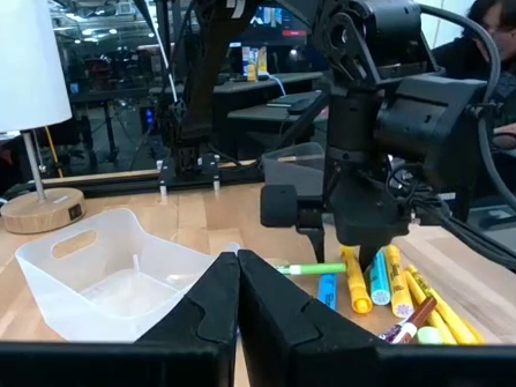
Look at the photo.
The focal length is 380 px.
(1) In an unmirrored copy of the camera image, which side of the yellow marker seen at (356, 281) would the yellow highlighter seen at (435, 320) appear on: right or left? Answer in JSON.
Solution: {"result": "right"}
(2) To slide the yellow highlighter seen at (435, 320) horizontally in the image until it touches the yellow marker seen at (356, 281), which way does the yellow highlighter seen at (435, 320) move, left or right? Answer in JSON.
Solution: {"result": "left"}
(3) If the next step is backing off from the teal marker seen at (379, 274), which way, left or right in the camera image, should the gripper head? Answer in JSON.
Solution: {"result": "left"}
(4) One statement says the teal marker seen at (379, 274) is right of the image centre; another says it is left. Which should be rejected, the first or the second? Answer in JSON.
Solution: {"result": "the second"}
